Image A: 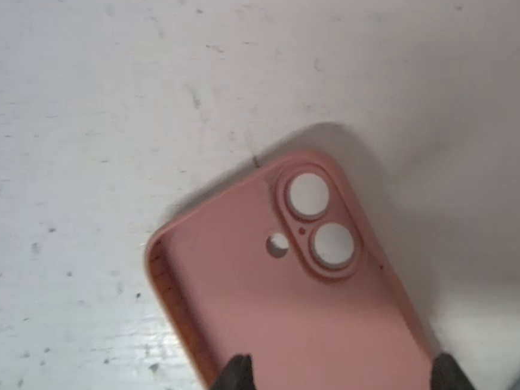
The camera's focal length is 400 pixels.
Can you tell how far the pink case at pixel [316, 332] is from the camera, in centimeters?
14.3
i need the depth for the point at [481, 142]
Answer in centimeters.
11.5
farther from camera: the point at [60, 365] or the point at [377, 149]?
point at [60, 365]
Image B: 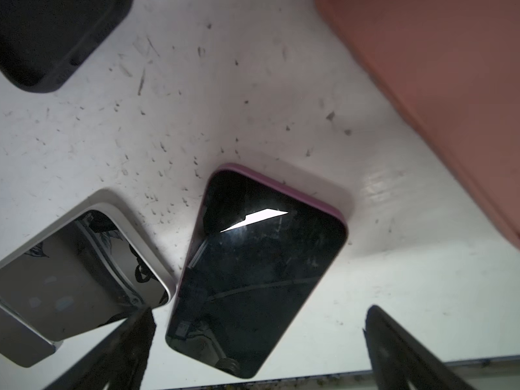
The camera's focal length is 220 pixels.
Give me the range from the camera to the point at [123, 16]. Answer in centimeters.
8.9
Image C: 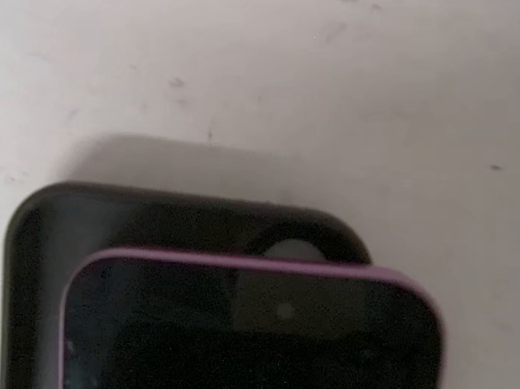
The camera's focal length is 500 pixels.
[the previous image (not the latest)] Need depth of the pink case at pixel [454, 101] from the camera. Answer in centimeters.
8.4
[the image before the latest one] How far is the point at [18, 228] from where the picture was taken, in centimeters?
15.0
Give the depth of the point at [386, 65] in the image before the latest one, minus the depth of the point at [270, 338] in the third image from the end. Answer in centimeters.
-6.6
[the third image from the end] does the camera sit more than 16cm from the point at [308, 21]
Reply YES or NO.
NO
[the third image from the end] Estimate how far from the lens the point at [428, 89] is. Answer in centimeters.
11.7
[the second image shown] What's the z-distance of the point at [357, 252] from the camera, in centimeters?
11.7
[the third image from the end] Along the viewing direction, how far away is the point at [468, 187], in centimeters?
11.9
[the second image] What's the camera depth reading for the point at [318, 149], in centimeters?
9.9
